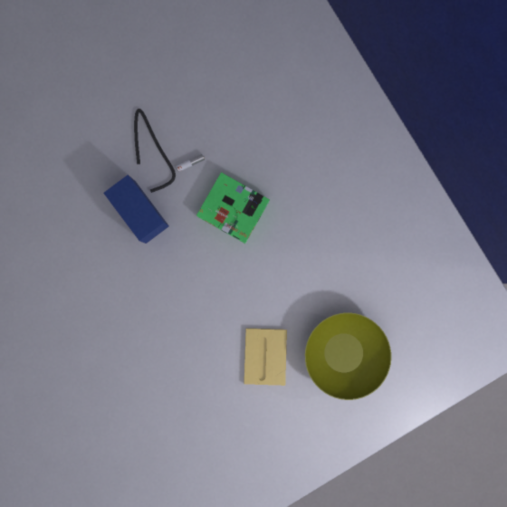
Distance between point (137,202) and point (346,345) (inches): 14.8
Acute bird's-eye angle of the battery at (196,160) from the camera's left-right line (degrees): 25
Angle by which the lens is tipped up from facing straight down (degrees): 3
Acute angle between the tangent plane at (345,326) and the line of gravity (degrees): 48
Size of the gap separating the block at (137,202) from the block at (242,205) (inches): 1.8
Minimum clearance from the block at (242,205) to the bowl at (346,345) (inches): 6.3
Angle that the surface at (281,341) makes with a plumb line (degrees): 90
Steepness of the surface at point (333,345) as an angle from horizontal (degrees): 0
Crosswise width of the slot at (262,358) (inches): 0.4
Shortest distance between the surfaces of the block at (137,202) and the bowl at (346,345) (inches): 10.4
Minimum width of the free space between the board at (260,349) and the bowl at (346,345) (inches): 1.5
